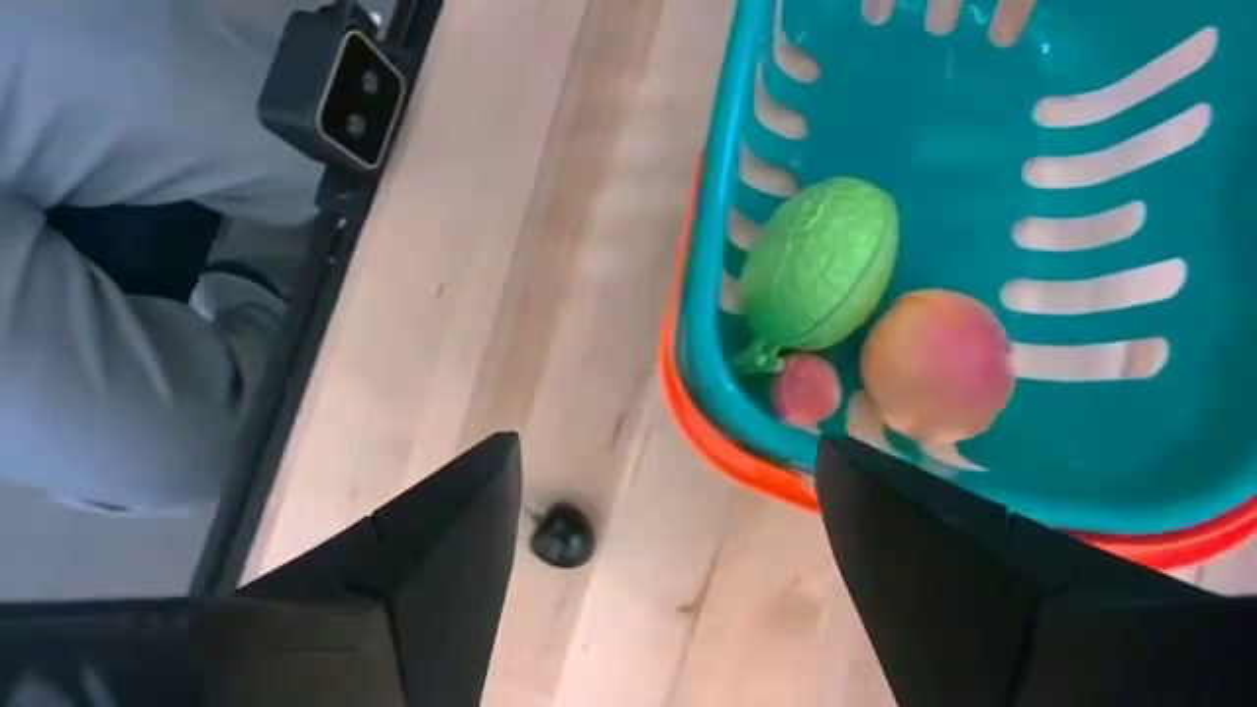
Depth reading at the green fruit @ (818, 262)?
Approximately 0.216 m.
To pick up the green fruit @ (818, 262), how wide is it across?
Approximately 0.053 m.
